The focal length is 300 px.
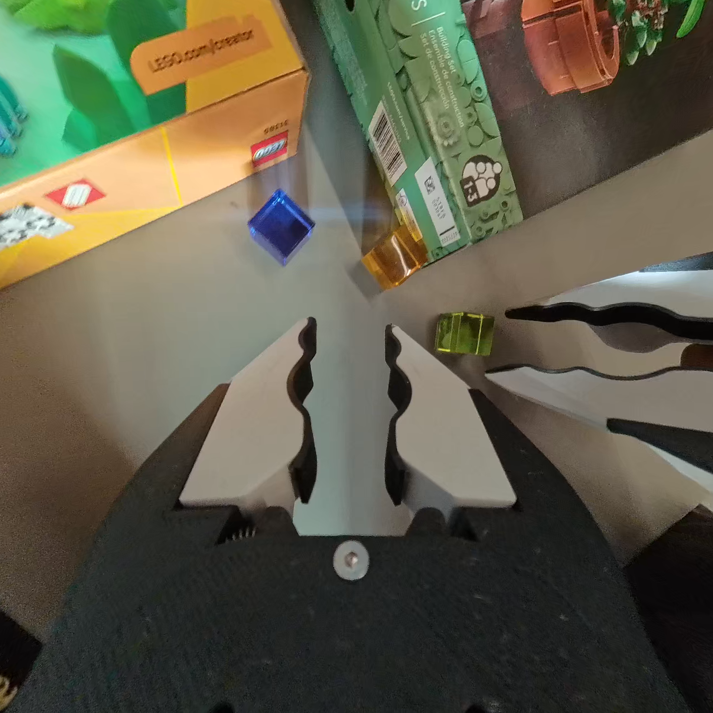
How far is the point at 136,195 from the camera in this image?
13.0 cm

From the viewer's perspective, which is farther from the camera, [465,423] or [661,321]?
[661,321]

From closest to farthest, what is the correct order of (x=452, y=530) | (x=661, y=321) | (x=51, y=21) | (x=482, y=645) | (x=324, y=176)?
(x=482, y=645) → (x=452, y=530) → (x=51, y=21) → (x=661, y=321) → (x=324, y=176)

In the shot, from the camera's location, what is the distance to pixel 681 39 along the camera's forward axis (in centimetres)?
15.2

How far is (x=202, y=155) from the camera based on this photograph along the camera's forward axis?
12.9 cm

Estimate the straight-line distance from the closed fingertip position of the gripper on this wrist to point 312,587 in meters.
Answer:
0.117

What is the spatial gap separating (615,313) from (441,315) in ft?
0.292

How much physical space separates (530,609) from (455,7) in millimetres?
200

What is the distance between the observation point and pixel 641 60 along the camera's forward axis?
14.8 cm

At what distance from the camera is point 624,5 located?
141mm

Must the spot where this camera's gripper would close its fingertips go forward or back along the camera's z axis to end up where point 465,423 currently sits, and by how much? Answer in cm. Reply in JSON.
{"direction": "back", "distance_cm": 7.1}

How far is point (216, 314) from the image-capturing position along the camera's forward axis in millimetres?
168

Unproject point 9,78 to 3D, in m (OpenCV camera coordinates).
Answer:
(-0.106, -0.085, 0.091)

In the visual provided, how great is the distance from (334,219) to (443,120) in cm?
7.4

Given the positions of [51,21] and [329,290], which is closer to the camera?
[51,21]

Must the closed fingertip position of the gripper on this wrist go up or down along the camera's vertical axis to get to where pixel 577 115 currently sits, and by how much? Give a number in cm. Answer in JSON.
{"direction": "up", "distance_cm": 10.1}

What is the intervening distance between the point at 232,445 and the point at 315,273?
0.127m

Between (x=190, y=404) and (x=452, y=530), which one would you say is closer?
(x=452, y=530)

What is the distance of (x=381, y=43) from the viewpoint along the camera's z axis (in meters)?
0.129

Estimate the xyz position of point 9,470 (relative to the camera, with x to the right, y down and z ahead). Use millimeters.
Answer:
(-174, 57, 150)

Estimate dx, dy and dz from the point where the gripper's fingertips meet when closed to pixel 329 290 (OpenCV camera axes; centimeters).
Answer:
(-1.6, -2.6, 3.0)

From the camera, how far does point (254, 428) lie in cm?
7.9

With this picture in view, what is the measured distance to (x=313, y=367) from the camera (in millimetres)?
185

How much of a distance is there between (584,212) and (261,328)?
248mm

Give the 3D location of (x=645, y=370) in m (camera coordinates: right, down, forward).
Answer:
(0.245, 0.012, 0.253)

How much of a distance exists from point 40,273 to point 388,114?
0.187 m

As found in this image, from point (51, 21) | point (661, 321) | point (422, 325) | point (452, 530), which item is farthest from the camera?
point (422, 325)
